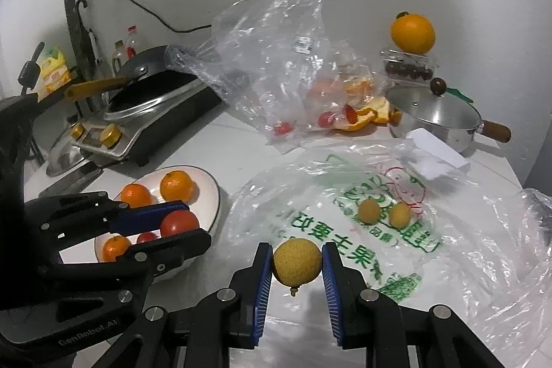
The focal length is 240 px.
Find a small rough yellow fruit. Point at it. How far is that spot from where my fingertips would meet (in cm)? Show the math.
Where the fingertips would meet: at (298, 252), depth ≈ 12.9 cm
Small rough yellow fruit: at (298, 261), depth ≈ 11.1 cm
Forward = object depth − fingertip depth = 11.1 − 12.9 = -1.8 cm
Right of the fingertips ≈ 0.0 cm
Down from the fingertips ≈ 0.0 cm
Distance = √(forward² + right² + down²) = √((-1.8)² + 0.0² + 0.0²) = 1.8 cm
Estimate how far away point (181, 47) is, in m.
0.44
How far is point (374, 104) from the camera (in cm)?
42.1
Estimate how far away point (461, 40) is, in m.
0.42
